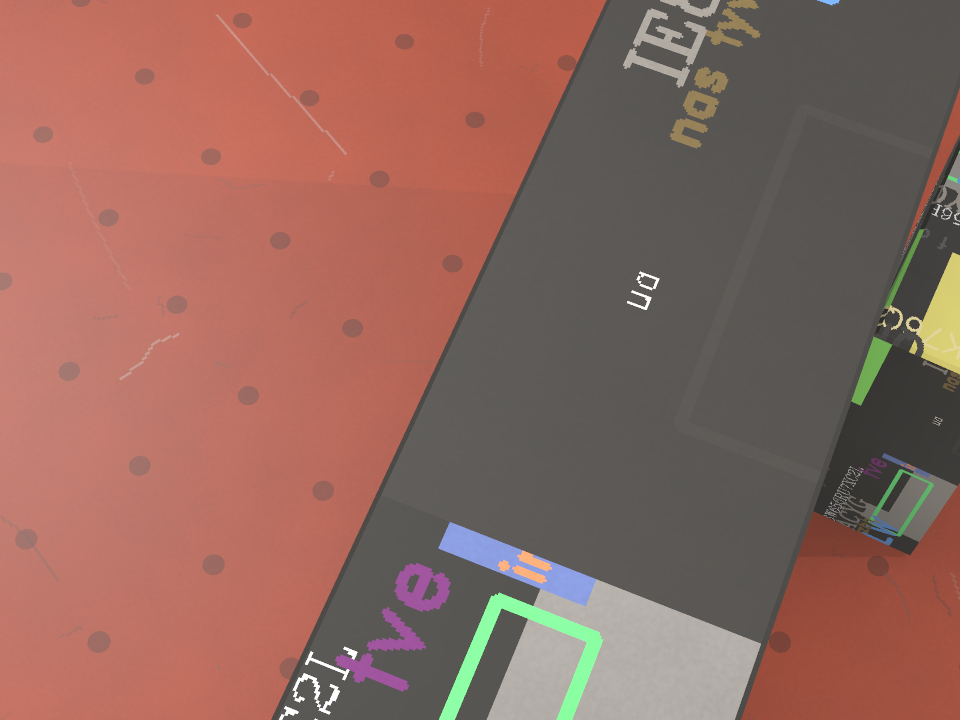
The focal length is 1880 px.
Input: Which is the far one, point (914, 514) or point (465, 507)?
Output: point (914, 514)
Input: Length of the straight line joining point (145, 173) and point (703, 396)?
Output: approximately 23.4 centimeters
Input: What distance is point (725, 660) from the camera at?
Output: approximately 24.4 centimeters
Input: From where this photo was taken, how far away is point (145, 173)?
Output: approximately 46.0 centimeters
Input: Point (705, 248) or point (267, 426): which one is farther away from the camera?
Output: point (267, 426)
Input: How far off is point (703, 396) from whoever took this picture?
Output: approximately 26.2 centimeters
